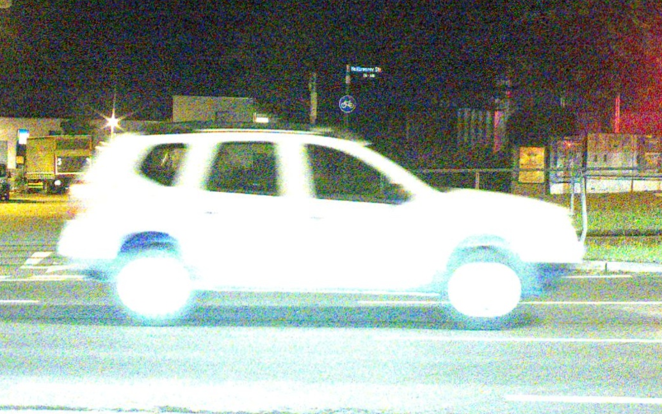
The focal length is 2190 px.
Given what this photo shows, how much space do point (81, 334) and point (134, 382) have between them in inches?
132

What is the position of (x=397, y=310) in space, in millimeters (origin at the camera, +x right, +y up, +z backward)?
(531, -830, -17688)

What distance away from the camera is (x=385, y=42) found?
193 ft

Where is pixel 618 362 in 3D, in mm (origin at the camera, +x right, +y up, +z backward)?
(2056, -1104, -15783)

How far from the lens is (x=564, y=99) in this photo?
63.4 m

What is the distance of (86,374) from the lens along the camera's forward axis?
47.3 feet

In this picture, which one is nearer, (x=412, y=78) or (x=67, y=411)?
(x=67, y=411)

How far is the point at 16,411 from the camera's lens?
41.0 ft

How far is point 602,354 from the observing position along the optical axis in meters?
16.2

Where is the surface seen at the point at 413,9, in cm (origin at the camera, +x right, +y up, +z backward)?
(217, 519, -5794)

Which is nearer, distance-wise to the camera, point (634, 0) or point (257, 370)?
point (257, 370)

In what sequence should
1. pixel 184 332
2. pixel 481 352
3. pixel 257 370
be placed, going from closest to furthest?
pixel 257 370, pixel 481 352, pixel 184 332

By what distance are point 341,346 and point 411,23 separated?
138ft

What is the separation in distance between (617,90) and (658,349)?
35035mm

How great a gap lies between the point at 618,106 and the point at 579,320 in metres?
45.3

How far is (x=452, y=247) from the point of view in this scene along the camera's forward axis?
18047 millimetres

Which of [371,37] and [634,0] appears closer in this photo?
[634,0]

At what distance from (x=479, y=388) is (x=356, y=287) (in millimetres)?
3823

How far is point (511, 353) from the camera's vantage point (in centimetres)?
1635

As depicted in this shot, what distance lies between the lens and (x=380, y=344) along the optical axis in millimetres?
16689

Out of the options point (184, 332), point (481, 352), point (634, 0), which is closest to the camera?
point (481, 352)

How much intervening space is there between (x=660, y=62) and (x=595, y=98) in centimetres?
189

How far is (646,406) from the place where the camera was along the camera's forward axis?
13311 mm
